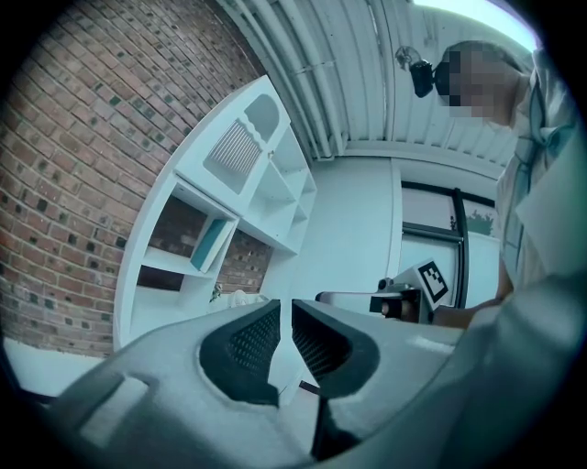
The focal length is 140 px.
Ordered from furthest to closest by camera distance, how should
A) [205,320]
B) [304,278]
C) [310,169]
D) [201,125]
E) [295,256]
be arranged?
[310,169], [304,278], [295,256], [201,125], [205,320]

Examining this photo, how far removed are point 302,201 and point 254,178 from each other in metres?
0.73

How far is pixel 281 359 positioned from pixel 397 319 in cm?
119.4

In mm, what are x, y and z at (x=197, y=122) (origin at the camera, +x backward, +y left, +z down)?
(-520, 485, -566)

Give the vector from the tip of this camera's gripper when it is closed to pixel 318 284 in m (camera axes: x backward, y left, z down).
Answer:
(-1.101, -0.239, 0.433)

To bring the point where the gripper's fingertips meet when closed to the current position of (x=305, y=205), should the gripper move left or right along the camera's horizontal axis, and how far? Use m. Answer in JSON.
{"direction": "right", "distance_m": 0.117}

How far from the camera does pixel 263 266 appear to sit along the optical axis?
1232mm

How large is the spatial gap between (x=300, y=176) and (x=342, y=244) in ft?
2.43

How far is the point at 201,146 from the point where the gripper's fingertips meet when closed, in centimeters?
46.6

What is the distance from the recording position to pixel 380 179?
1393 mm

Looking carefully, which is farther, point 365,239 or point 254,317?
point 365,239

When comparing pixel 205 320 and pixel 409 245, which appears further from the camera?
pixel 409 245

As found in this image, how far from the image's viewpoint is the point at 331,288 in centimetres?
116.4

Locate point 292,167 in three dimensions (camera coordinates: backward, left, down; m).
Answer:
(-1.043, -0.003, -0.515)

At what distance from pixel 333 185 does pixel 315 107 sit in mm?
863

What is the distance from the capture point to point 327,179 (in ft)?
5.35

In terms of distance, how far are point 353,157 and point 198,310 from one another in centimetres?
214.4

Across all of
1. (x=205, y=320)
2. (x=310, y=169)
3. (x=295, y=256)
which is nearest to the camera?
(x=205, y=320)

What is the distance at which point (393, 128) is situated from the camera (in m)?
1.22

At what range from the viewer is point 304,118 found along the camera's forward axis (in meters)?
1.18

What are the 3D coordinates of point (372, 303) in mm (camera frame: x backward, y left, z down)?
(-134, -92, 82)

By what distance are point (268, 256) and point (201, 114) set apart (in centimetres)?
116.4

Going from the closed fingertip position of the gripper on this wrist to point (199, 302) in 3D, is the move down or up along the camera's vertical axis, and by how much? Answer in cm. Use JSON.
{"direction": "down", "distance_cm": 23.0}

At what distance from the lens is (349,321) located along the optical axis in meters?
0.07

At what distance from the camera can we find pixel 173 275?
53.0cm

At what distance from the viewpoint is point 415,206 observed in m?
1.42

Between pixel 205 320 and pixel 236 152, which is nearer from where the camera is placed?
pixel 205 320
